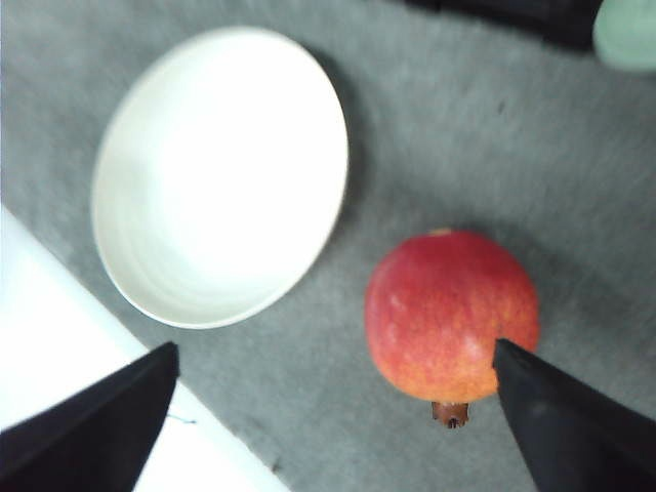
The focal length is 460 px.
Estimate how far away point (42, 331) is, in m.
0.375
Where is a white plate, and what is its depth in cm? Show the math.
Location: (219, 181)
Opposite edges: (146, 312), (294, 42)
Size in the image = sqrt((294 - 146)**2 + (312 - 42)**2) = 308 px
Real size ~ 20.0 cm
Distance = focal length * real size / size in the image = 460 * 20.0 / 308 = 29.9 cm
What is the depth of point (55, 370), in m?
0.363
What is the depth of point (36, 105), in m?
0.423
